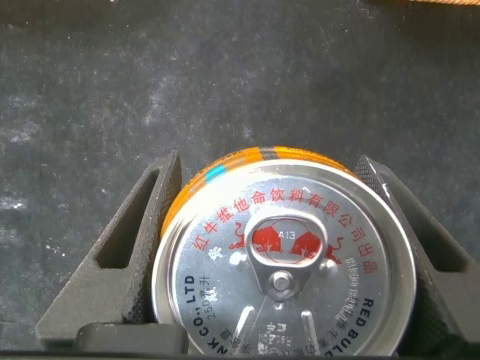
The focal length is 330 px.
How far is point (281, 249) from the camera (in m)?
0.08
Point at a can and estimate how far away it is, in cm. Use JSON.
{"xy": [283, 279], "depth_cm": 7.6}
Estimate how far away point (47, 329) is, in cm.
6.6
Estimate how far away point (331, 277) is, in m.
0.08
